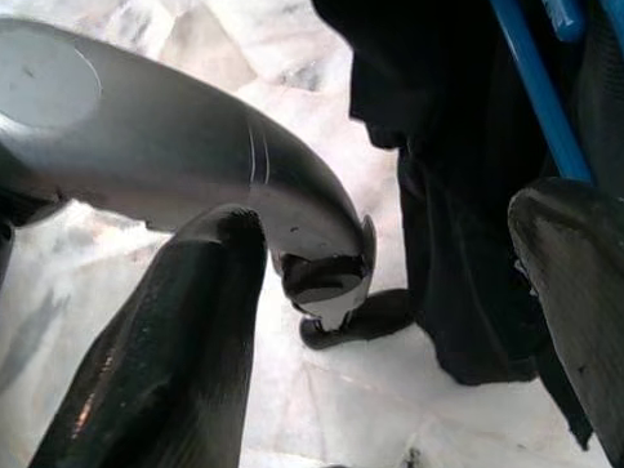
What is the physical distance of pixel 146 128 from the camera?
259 millimetres

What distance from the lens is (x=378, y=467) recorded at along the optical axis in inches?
27.11

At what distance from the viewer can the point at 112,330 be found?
65 mm

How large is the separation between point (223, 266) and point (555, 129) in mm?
145

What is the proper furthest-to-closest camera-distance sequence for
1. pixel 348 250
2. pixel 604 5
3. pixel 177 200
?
pixel 348 250 > pixel 177 200 > pixel 604 5

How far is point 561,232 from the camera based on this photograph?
0.081m

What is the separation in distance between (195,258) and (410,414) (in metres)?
0.692

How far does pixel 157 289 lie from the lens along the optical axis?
0.068 m

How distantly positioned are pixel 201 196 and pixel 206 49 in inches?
37.91

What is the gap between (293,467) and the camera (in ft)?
2.391

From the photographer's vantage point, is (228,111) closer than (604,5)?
No

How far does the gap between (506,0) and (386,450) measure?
635 millimetres

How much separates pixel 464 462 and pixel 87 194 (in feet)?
1.924

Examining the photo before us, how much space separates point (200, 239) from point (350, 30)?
0.488 feet

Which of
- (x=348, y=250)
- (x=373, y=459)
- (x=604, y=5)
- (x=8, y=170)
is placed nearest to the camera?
(x=604, y=5)

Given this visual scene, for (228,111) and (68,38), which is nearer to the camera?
(68,38)

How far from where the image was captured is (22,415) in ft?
2.980

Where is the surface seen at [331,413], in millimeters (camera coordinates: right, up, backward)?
(29, -256, -737)

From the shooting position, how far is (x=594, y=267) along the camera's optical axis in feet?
0.232

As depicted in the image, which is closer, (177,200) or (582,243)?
(582,243)

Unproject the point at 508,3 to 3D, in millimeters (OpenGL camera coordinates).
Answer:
(70, 82, -182)

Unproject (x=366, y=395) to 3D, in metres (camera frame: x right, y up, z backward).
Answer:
(0.078, -0.227, -0.725)

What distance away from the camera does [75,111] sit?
24.0 cm
